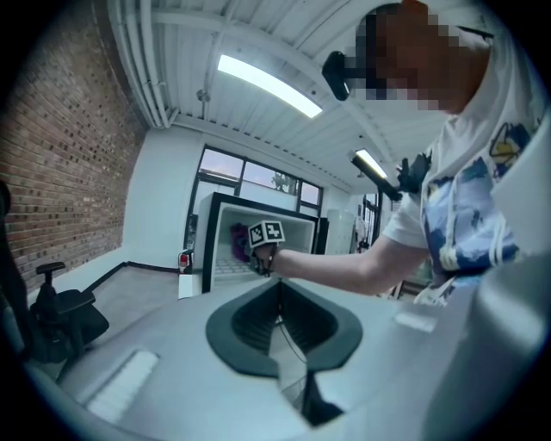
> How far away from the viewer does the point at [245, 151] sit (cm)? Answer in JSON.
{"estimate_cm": 230.2}
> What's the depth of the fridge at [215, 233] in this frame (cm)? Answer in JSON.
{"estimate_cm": 27.1}
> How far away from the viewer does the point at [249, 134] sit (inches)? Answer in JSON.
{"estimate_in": 83.4}
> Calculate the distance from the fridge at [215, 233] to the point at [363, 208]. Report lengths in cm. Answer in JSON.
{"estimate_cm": 472.0}
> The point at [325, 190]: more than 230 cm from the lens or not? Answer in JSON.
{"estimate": true}
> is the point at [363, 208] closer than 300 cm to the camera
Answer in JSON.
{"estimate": false}
